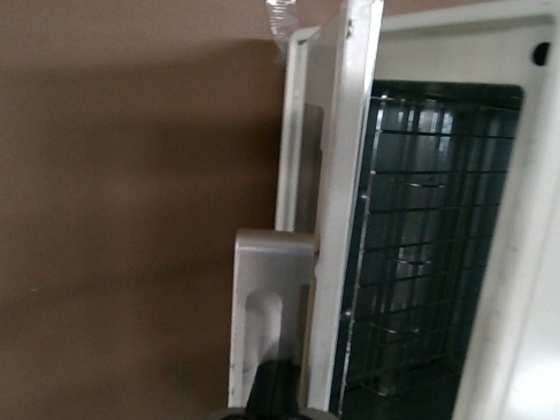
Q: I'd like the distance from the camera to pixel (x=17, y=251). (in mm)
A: about 259 millimeters
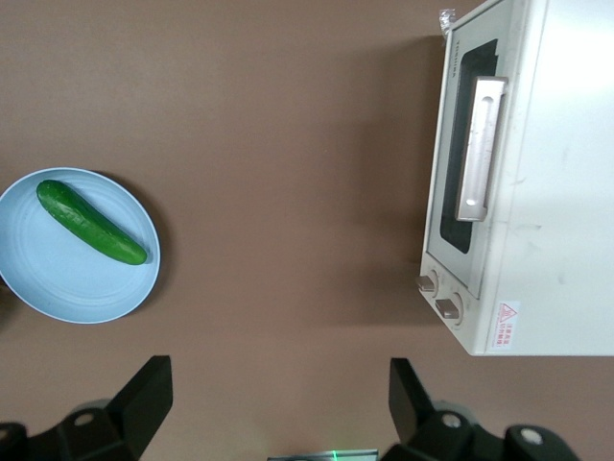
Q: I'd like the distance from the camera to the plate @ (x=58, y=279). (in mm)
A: about 531 millimeters
